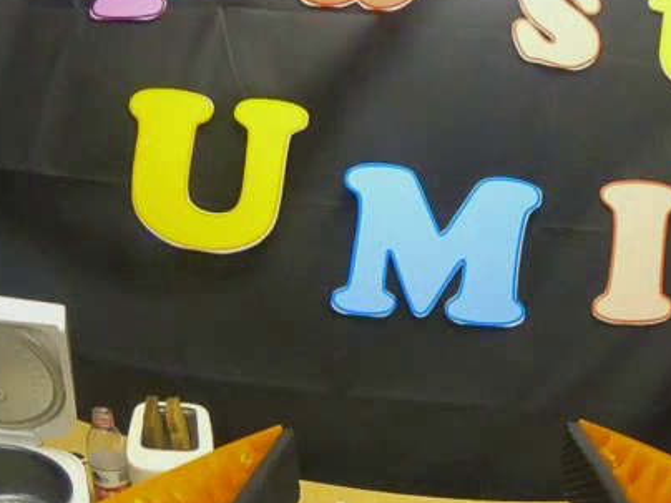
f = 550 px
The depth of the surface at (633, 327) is 0.855 metres.
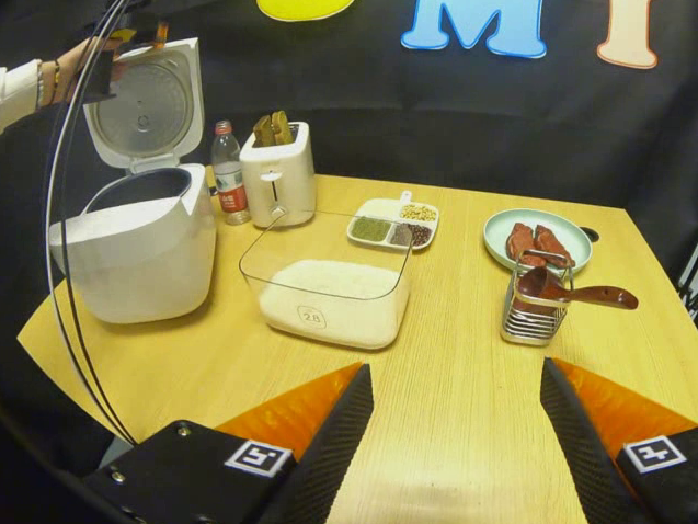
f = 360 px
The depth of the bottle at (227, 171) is 0.602 metres.
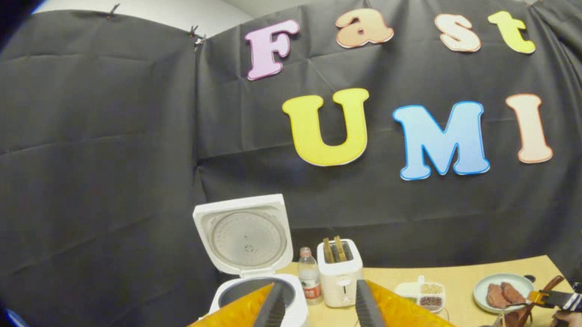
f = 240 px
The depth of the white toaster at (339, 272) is 0.604 metres.
